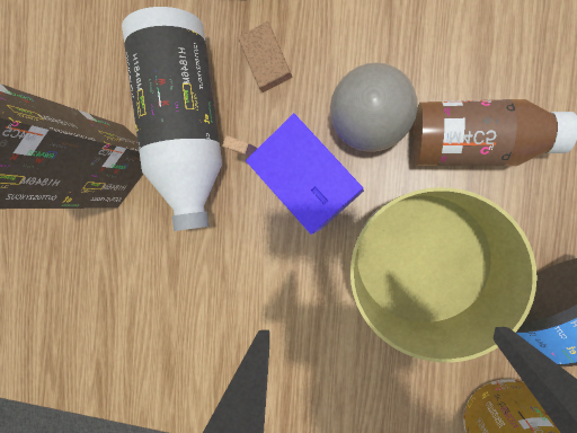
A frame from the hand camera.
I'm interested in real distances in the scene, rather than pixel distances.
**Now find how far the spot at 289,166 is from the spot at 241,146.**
around 1.6 in

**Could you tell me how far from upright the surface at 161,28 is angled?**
around 67°

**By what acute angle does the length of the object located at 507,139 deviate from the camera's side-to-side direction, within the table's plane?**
around 1°

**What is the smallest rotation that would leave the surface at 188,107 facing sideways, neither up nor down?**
around 45°

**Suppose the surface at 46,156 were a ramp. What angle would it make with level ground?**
around 90°

